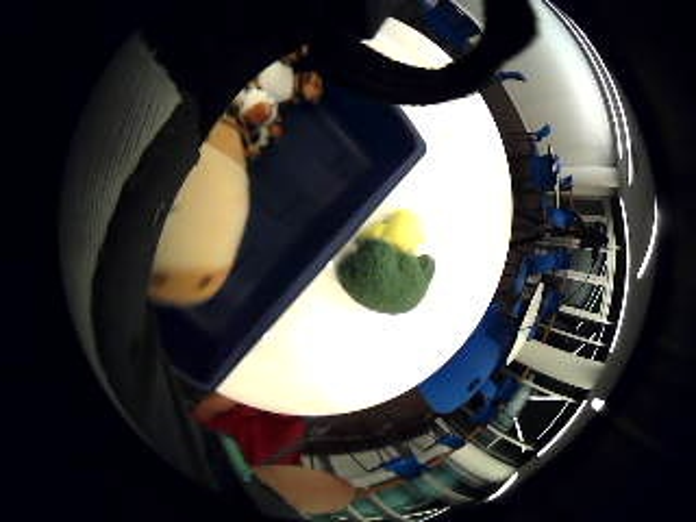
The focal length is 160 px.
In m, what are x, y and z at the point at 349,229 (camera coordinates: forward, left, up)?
(0.149, 0.004, 0.020)

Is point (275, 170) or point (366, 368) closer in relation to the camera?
point (275, 170)

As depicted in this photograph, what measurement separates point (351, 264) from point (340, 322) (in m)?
0.115

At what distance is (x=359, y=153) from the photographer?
0.685 feet

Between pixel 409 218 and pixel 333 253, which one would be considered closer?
pixel 333 253

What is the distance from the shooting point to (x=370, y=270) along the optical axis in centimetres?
20.5

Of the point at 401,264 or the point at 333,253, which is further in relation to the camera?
the point at 401,264

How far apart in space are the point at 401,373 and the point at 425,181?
458mm

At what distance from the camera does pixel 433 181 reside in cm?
28.5

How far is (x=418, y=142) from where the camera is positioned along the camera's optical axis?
154 mm

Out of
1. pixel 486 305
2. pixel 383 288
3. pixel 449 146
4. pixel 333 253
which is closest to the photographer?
pixel 333 253

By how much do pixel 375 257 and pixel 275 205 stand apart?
144 mm

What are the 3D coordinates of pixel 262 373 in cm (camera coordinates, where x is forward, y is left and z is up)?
(21.8, 15.9, -21.3)

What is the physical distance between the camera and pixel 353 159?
0.210m

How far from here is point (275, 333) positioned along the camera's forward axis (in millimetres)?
222

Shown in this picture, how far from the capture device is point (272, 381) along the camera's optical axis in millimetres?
227

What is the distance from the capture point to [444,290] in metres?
0.353

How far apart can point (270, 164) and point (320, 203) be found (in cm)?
8.4

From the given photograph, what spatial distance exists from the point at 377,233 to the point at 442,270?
208mm

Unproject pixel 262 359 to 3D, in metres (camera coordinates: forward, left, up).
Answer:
(0.217, 0.152, -0.181)

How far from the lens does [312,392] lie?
0.262m

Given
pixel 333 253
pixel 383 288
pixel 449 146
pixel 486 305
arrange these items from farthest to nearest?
pixel 486 305 → pixel 449 146 → pixel 383 288 → pixel 333 253

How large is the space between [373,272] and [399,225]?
82 mm
